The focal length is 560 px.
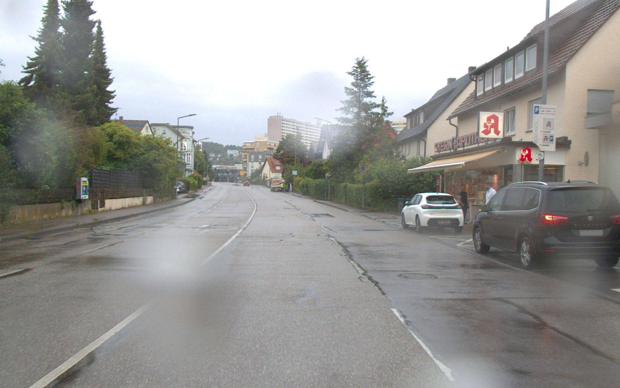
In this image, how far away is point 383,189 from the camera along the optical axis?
3858 centimetres

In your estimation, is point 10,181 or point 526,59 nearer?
point 10,181

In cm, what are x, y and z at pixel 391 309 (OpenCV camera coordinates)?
(106, 144, 727)

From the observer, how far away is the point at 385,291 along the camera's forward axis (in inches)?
336

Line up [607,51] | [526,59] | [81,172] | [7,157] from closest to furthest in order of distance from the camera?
1. [7,157]
2. [607,51]
3. [526,59]
4. [81,172]

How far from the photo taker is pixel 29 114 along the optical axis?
21.4 metres

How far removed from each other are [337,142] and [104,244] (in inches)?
1705

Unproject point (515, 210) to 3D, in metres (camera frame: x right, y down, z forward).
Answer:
(4.01, 0.30, 10.83)

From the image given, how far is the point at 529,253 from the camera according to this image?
1151cm

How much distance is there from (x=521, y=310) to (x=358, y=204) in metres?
36.9

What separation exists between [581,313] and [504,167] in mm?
18103

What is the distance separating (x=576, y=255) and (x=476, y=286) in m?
2.98

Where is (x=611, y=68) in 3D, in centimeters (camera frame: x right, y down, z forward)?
(1239, -493, 2285)

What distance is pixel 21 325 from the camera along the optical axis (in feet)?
20.3

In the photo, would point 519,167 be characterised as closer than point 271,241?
No

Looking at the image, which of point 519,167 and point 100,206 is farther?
point 100,206

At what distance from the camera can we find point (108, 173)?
35574 mm

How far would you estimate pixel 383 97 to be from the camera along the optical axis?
60177mm

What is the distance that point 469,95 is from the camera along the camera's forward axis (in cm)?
3552

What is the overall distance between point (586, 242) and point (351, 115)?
48322mm

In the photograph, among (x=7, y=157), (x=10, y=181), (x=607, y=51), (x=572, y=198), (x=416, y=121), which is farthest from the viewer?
(x=416, y=121)

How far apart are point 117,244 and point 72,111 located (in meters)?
22.8

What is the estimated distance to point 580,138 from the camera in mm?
22809
